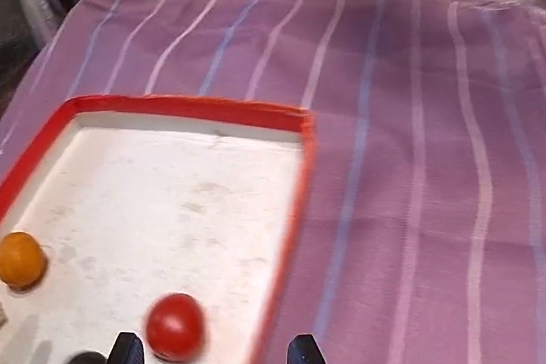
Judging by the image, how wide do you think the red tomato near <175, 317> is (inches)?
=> It measures about 1.1 in.
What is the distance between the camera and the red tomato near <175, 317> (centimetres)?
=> About 19.2 cm from the camera.
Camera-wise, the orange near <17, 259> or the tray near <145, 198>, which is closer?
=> The orange, I think.
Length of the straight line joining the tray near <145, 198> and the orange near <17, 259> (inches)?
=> Straight line: 3.6 in.
